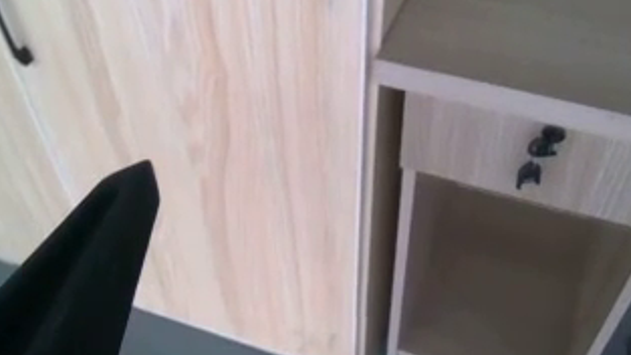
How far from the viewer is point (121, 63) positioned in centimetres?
73.5

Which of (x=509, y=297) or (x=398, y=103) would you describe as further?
(x=509, y=297)

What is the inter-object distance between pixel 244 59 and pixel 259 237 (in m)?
0.282

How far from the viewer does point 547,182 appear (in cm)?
65.0

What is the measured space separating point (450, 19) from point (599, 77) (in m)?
0.154

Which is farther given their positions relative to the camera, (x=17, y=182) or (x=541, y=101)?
(x=17, y=182)

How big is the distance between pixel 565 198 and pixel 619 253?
20.6cm

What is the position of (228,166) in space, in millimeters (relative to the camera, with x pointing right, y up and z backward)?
(-101, 10, -792)

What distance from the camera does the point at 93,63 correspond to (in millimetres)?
751

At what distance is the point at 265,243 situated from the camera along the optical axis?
0.878 m

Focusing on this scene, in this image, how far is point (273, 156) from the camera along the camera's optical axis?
0.750m

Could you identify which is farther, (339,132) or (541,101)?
(339,132)

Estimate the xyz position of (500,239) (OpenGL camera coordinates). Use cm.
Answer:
(33.2, -11.3, -115.5)

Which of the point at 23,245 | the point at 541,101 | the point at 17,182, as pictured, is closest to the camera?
the point at 541,101

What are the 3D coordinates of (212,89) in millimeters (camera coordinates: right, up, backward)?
(-108, 91, -713)

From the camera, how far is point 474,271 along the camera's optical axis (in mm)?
1115

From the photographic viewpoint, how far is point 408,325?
105.1 cm

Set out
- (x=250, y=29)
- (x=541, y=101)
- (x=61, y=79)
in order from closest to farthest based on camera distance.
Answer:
(x=541, y=101)
(x=250, y=29)
(x=61, y=79)

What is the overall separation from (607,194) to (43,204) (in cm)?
79.7

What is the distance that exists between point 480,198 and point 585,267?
9.48 inches

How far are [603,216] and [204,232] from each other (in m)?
0.513

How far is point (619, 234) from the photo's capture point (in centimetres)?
82.8

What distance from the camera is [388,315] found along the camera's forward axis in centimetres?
102.6
